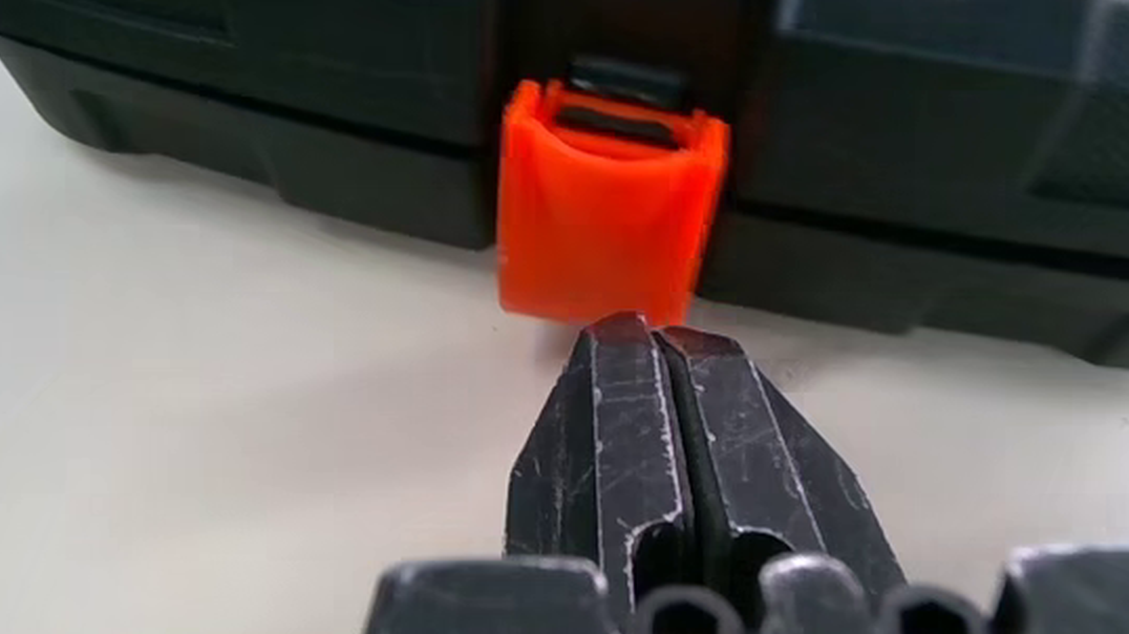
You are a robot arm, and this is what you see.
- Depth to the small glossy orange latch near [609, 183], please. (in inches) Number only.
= 3.9
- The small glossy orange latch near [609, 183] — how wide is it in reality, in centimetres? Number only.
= 2.7
